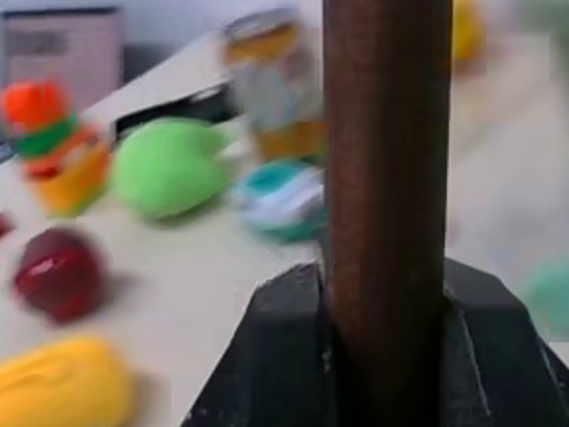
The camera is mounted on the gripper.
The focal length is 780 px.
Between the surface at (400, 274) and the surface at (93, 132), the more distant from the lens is the surface at (93, 132).
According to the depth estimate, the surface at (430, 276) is 0.077 m from the camera.
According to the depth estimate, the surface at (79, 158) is 0.611 m from the camera.
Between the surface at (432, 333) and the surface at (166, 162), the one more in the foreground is the surface at (432, 333).
